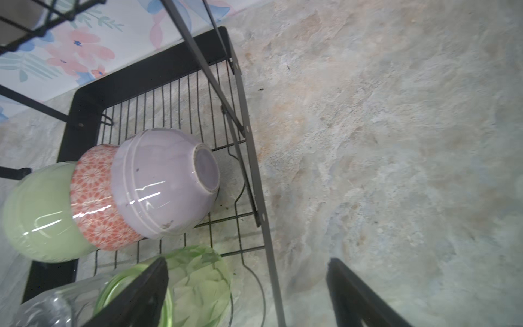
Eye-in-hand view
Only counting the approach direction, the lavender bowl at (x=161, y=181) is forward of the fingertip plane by 7.3 cm.
